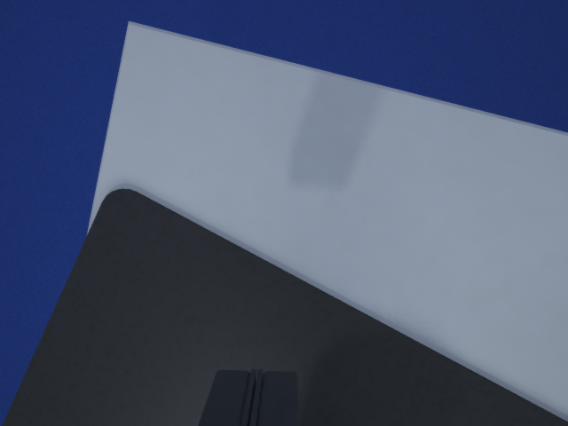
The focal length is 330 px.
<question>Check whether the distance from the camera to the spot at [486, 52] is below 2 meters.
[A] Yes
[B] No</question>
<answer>[A]</answer>
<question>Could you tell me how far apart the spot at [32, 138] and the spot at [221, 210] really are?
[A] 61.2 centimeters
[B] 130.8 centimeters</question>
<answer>[B]</answer>
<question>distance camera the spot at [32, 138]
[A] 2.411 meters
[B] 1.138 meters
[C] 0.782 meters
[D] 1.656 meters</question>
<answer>[B]</answer>
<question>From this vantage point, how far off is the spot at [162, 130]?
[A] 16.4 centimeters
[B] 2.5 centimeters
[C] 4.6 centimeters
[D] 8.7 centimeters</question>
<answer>[A]</answer>
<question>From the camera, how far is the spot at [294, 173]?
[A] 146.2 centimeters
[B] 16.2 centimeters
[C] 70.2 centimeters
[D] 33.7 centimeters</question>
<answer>[B]</answer>
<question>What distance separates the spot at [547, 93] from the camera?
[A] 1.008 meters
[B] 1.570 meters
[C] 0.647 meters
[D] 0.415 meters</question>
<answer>[A]</answer>
